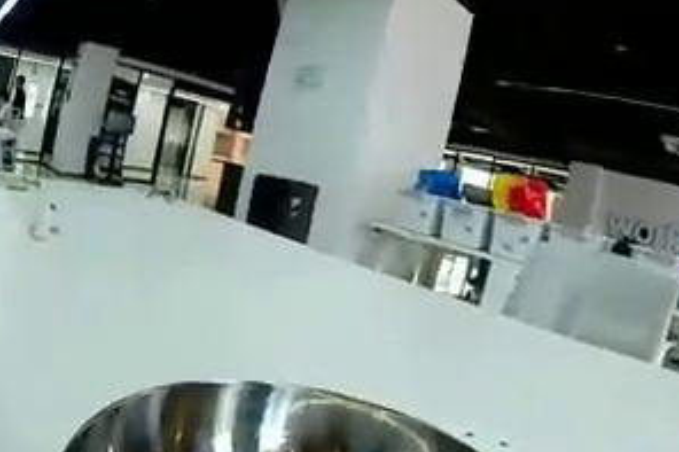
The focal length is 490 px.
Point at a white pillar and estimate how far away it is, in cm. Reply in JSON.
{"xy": [352, 97], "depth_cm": 287.1}
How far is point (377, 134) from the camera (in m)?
2.924
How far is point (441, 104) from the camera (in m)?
3.395
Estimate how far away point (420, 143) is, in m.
3.288
